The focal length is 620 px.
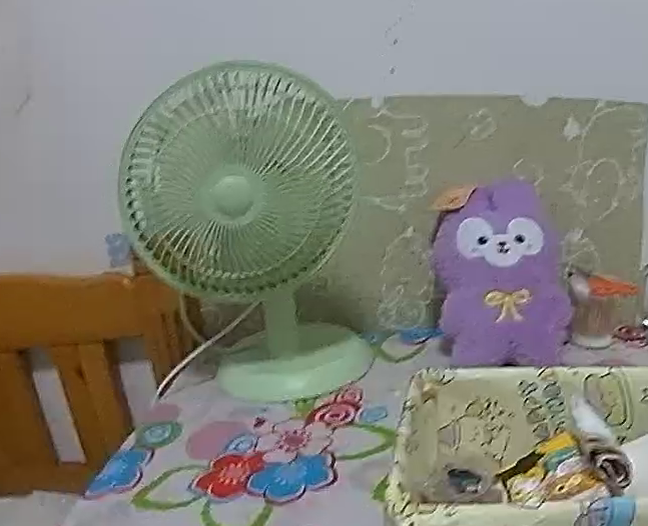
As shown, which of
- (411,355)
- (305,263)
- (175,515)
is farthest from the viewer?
(411,355)

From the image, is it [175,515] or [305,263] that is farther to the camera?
[305,263]

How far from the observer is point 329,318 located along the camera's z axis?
2.560ft

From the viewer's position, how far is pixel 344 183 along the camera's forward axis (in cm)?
53.9

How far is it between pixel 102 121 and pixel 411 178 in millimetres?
407

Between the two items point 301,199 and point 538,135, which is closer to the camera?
point 301,199

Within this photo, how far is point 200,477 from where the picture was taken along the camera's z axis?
19.09 inches

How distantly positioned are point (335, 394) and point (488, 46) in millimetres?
427

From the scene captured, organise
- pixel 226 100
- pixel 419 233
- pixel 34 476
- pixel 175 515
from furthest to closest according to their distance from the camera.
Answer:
1. pixel 34 476
2. pixel 419 233
3. pixel 226 100
4. pixel 175 515

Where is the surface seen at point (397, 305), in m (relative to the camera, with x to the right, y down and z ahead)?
(0.091, 0.053, 0.761)

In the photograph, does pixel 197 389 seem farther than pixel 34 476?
No

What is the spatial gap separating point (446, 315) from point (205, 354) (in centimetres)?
30.5

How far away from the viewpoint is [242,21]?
2.326 ft

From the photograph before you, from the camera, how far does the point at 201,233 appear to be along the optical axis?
1.730 feet

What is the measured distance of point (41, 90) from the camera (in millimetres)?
764

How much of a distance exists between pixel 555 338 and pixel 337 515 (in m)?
0.315

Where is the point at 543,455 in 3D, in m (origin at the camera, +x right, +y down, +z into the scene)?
(0.125, 0.110, 0.325)

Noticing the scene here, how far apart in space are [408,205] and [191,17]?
36.3 centimetres

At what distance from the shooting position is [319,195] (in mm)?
534

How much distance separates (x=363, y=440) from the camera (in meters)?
0.513

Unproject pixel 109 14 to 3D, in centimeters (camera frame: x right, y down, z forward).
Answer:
(-29.2, -33.0, 72.8)

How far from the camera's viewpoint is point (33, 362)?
855 mm

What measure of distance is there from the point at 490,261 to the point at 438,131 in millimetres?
181
